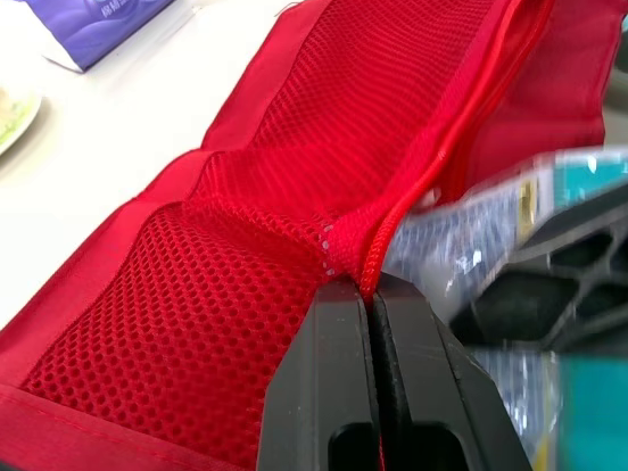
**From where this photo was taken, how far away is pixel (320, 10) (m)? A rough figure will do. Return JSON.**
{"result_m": 0.22}

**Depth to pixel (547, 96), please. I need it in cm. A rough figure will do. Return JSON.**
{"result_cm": 17}

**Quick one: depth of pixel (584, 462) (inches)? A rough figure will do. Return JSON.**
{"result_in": 4}

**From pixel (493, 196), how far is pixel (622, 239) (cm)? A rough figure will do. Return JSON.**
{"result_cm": 3}

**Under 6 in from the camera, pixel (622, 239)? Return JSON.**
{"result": true}

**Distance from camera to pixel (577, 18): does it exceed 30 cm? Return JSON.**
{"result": false}

